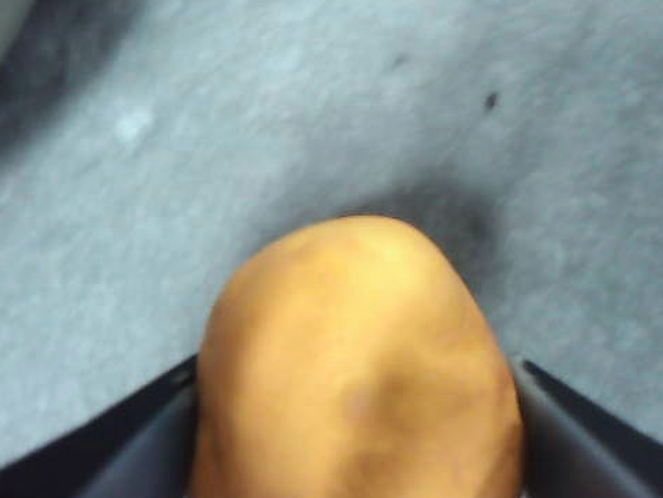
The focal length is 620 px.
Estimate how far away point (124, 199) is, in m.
0.155
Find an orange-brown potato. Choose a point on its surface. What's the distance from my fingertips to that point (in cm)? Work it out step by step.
Where the fingertips would meet: pixel (357, 369), depth ≈ 13.4 cm
Orange-brown potato: pixel (357, 399), depth ≈ 8.9 cm
Forward = object depth − fingertip depth = 8.9 − 13.4 = -4.5 cm
Right of the fingertips ≈ 0.0 cm
Down from the fingertips ≈ -0.4 cm
Distance = √(forward² + right² + down²) = √((-4.5)² + 0.0² + (-0.4)²) = 4.5 cm
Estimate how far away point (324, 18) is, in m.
0.155
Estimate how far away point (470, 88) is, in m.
0.154
